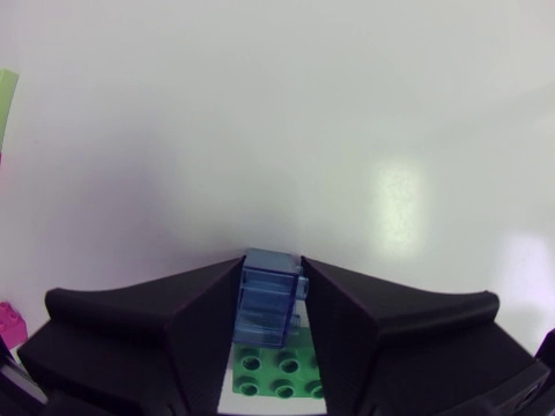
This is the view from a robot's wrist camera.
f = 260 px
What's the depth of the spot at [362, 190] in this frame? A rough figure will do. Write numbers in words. Eleven centimetres
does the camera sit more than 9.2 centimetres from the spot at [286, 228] Yep
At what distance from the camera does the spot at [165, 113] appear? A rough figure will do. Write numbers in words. Eleven centimetres
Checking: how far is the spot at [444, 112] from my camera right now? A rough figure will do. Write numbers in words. Eleven centimetres
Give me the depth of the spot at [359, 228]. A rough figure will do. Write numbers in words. Twelve centimetres
